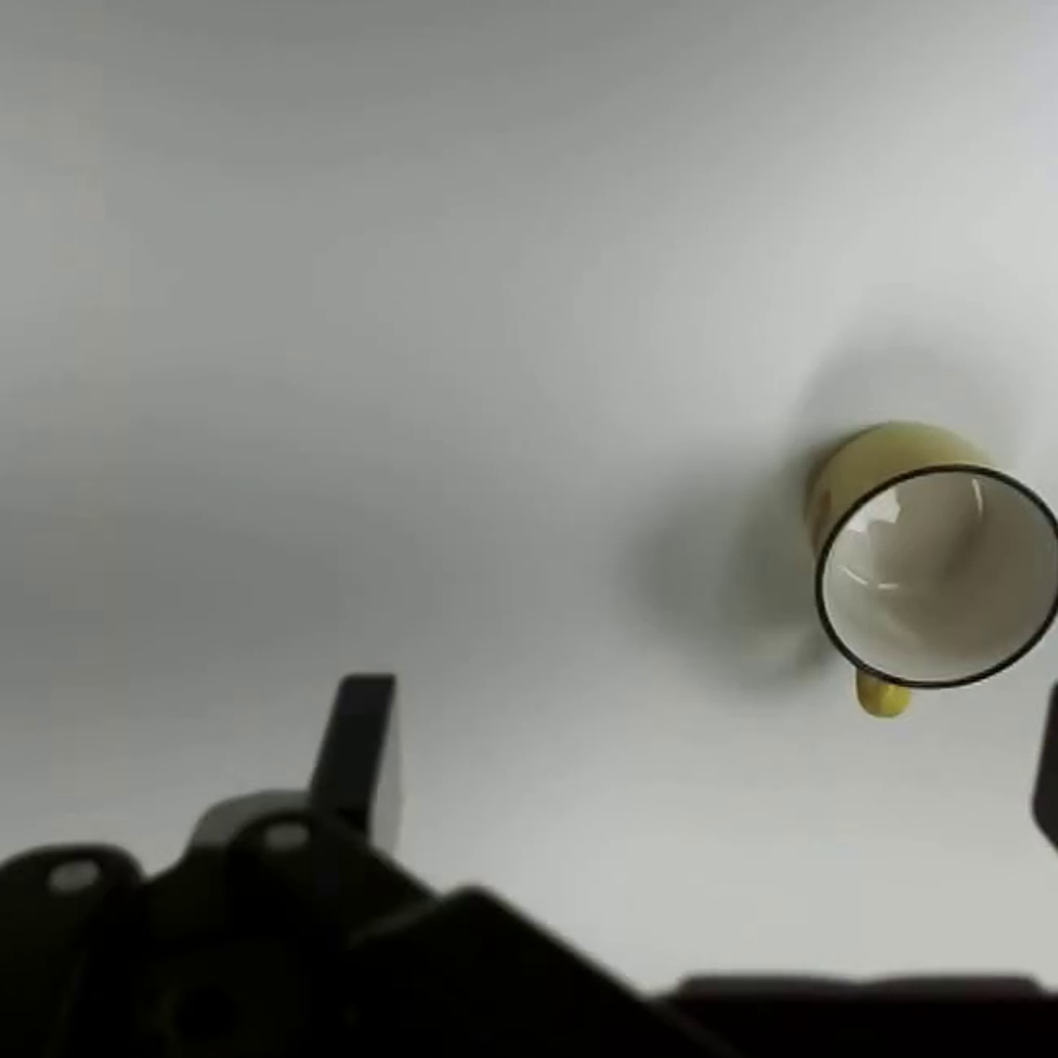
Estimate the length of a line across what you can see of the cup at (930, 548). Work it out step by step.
Physical size ≈ 11.4 cm
Edges: (880, 425), (983, 678)
Size in pixels = sqrt((983 - 880)^2 + (678 - 425)^2) = 273 px
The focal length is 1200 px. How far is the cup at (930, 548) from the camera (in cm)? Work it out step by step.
Distance from the camera = focal length * physical size / size in pixels = 1200 * 11.4 / 273 = 50.1 cm
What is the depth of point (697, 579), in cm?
57.6
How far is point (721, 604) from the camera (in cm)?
58.0
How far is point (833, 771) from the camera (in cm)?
61.1
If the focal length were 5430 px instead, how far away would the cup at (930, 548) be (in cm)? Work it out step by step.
Distance from the camera = focal length * physical size / size in pixels = 5430 * 11.4 / 273 = 226.7 cm
